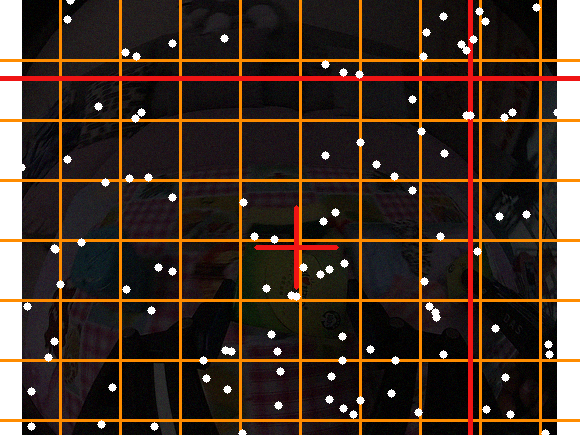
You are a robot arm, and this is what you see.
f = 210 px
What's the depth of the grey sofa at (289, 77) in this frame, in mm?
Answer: 765
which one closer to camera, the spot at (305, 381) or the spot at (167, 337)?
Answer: spot at (167, 337)
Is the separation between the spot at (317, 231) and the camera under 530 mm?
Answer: yes
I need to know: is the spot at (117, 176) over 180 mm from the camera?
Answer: yes
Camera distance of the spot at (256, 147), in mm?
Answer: 497
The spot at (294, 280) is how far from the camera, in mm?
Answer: 109
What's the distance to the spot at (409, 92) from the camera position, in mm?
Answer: 849
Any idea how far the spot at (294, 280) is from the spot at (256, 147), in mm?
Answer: 464
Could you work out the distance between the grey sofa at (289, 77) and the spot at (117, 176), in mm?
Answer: 823
